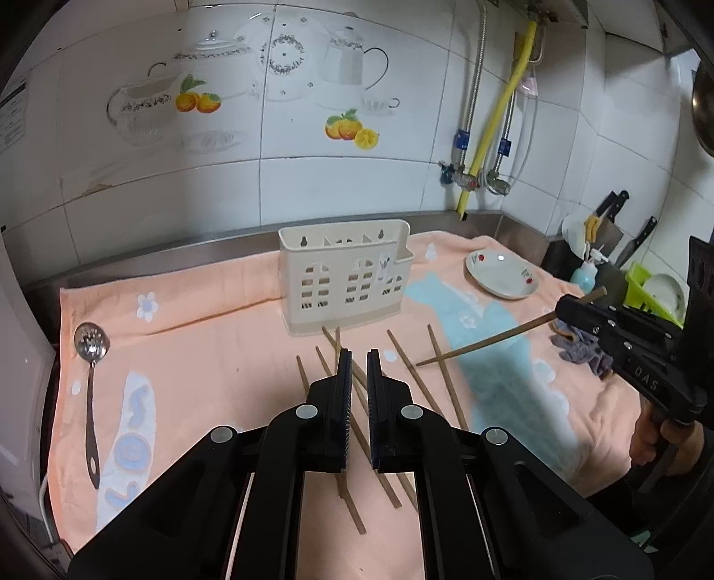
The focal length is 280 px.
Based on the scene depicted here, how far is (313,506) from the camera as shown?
0.20 metres

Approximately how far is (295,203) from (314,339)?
0.22 meters

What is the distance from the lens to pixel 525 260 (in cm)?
62.2

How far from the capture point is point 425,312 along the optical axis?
1.538 ft

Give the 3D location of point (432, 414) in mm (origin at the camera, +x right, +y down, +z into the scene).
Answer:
(23, 39, 76)

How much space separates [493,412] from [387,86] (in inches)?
20.52

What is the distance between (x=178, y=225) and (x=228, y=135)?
0.496ft

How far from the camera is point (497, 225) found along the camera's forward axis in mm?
695

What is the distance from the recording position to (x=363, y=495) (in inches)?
8.53

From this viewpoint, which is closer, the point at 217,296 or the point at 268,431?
the point at 268,431

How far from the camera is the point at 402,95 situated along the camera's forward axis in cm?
38.7

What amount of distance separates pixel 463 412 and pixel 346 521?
0.653ft

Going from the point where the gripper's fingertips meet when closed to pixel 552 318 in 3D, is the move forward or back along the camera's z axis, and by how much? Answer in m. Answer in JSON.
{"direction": "forward", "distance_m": 0.049}

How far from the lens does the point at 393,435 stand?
0.238 feet

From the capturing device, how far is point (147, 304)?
327mm

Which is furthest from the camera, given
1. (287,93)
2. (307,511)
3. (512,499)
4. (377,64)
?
(377,64)

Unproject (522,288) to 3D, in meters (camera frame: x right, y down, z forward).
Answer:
(0.374, 0.000, 0.553)

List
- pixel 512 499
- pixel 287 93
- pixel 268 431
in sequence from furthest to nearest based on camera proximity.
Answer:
1. pixel 287 93
2. pixel 268 431
3. pixel 512 499

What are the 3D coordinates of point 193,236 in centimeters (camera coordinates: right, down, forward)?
(-25.3, -7.9, 36.1)

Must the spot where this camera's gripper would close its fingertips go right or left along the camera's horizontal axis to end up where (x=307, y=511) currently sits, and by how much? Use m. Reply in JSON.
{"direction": "left", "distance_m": 0.049}

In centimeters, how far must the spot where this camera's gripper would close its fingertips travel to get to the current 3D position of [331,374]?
22.7

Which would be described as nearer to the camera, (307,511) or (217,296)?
(307,511)

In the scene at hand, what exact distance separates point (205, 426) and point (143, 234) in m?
0.29

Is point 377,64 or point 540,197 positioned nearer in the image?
point 377,64

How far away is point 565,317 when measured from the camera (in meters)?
0.17

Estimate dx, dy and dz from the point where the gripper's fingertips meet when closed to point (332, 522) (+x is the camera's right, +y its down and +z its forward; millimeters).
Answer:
(-25, 186, 58)

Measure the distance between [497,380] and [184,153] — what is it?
553 millimetres
